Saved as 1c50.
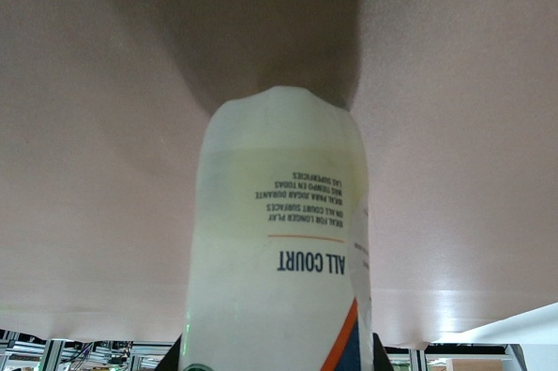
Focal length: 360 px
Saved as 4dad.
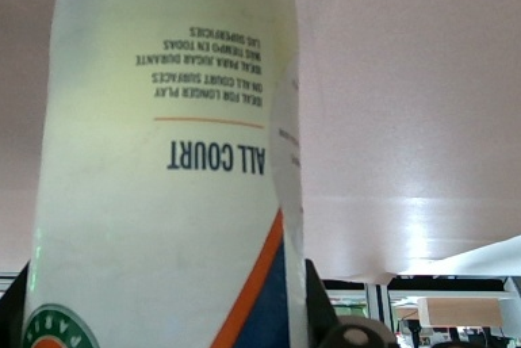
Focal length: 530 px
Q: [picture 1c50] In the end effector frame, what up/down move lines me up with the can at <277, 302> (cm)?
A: Approximately 4.2 cm up.
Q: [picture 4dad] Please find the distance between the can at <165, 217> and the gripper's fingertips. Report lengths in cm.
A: I'd put it at 6.2 cm.
